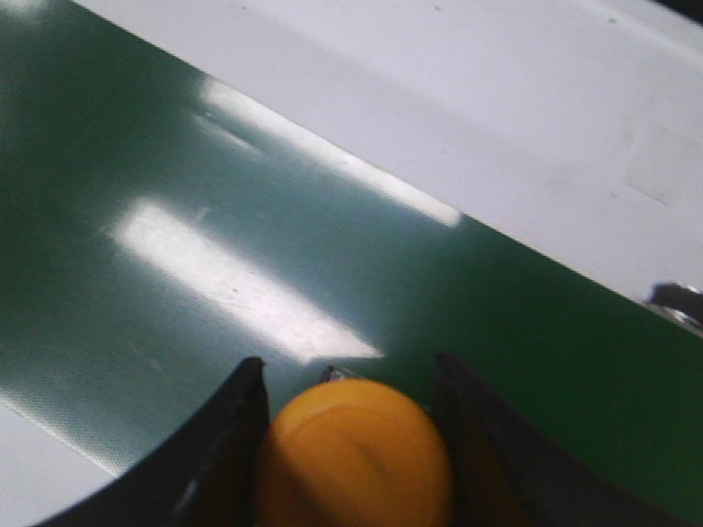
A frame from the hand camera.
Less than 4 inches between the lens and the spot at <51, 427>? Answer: no
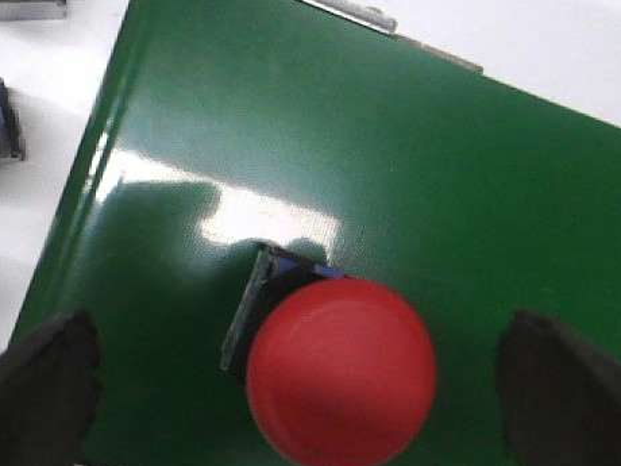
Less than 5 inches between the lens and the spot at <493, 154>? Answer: no
